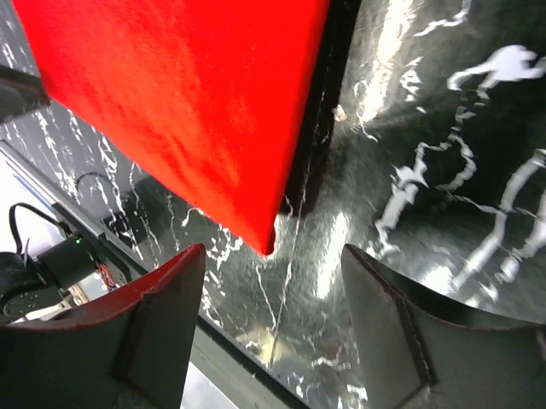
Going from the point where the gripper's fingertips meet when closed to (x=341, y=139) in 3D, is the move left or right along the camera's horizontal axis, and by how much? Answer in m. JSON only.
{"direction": "right", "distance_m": 0.028}

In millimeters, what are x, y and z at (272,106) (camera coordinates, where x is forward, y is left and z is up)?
(130, 2, 40)

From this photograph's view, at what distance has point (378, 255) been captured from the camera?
15.4cm

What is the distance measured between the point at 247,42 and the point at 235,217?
0.09 meters

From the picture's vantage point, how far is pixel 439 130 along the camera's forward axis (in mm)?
110

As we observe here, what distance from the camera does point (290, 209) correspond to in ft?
0.58

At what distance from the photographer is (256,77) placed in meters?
0.13

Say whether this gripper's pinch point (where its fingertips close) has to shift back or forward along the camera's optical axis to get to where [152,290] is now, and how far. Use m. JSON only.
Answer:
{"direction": "back", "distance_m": 0.056}

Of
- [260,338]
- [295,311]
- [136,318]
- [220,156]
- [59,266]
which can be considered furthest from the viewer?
[59,266]

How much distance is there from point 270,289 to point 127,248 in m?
0.24

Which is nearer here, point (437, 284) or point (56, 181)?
point (437, 284)

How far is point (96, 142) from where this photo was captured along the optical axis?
30.2cm

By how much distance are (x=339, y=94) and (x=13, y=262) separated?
477 mm

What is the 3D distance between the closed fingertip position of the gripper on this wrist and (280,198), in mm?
25

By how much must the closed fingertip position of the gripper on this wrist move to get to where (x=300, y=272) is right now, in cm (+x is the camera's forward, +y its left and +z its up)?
(5.1, -1.6, -1.9)

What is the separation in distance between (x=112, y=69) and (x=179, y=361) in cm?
16.4

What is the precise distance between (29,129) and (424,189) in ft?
1.59

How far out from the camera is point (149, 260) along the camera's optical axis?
372mm

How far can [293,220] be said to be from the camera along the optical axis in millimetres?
181

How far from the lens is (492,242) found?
0.12 m

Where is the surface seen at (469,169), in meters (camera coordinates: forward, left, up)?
(0.110, -0.064, 0.013)

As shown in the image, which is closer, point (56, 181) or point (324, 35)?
point (324, 35)

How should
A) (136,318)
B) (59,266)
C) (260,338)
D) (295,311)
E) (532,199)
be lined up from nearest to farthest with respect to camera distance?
(136,318) < (532,199) < (295,311) < (260,338) < (59,266)

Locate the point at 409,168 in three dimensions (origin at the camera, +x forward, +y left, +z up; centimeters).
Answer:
(12.4, -5.0, 1.5)

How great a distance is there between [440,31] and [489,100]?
0.03m

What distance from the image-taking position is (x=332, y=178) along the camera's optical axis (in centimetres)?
15.0

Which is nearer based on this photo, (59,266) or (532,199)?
(532,199)
